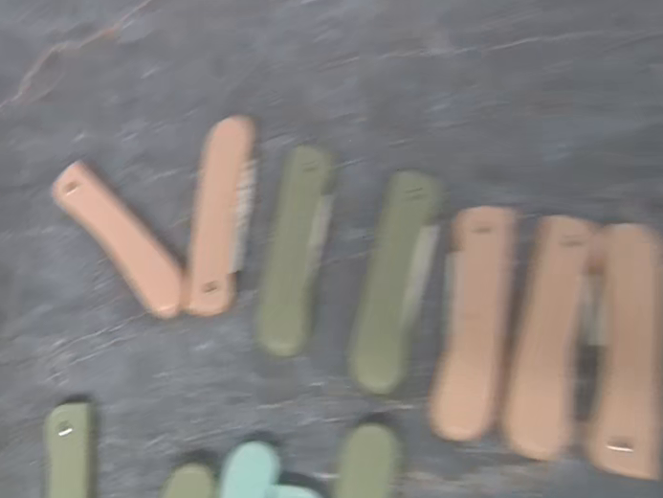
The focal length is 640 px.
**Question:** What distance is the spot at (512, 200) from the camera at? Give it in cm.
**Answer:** 33.7

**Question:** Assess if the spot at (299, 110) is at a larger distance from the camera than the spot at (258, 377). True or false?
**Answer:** True.

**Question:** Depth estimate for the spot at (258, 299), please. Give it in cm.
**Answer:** 31.6

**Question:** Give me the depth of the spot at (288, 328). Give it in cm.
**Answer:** 30.2

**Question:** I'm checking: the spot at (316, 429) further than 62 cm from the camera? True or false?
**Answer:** False.

